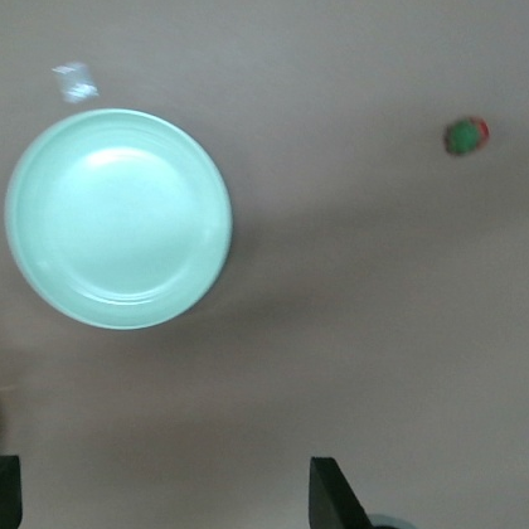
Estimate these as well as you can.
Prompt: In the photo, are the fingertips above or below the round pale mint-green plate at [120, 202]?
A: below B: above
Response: A

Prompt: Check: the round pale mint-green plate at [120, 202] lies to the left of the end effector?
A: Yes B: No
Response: A

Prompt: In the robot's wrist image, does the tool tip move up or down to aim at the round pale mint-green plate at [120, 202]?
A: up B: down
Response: A

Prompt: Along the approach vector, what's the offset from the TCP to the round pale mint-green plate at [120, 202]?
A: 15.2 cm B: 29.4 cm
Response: B

